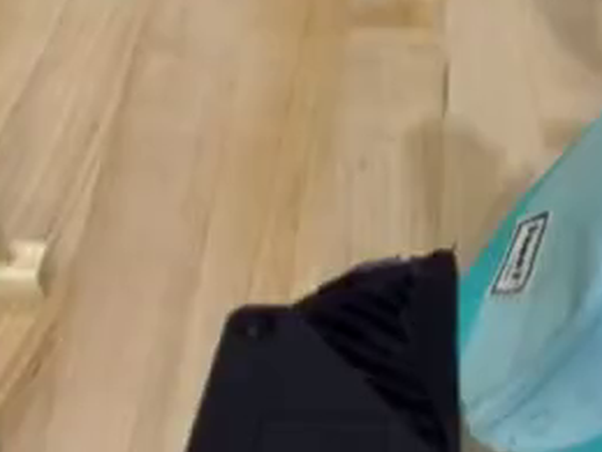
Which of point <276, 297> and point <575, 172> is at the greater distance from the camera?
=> point <276, 297>
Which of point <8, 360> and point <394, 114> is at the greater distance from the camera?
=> point <394, 114>
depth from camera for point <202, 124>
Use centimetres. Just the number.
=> 36.7
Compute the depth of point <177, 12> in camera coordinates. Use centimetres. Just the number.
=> 39.9
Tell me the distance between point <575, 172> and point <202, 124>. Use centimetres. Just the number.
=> 16.6
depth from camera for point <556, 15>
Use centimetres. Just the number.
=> 40.0
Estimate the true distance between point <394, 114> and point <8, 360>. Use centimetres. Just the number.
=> 17.7
